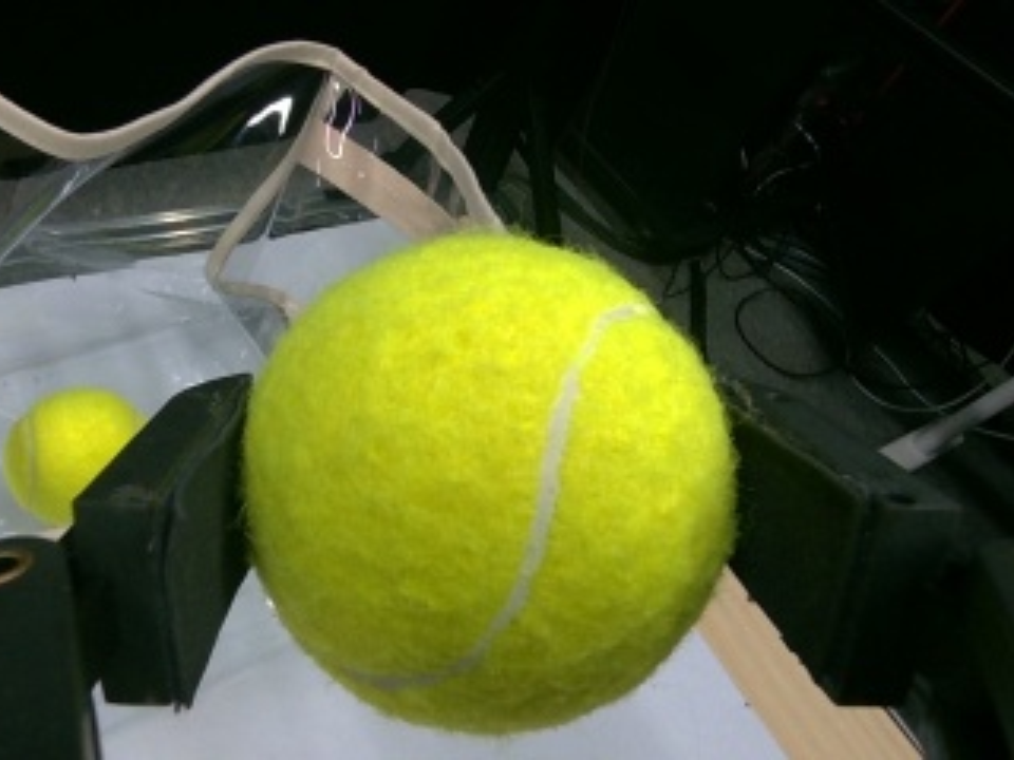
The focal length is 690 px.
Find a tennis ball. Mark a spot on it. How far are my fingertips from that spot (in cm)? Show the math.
Where the fingertips would meet: pixel (474, 419), depth ≈ 11.2 cm
Tennis ball: pixel (489, 448), depth ≈ 6.9 cm
Forward = object depth - fingertip depth = 6.9 - 11.2 = -4.3 cm
Right of the fingertips ≈ -0.2 cm
Down from the fingertips ≈ 0.0 cm
Distance = √(forward² + right² + down²) = √((-4.3)² + (-0.2)² + 0.0²) = 4.3 cm
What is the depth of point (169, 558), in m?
0.068
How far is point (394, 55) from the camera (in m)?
1.441
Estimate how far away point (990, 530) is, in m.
1.361
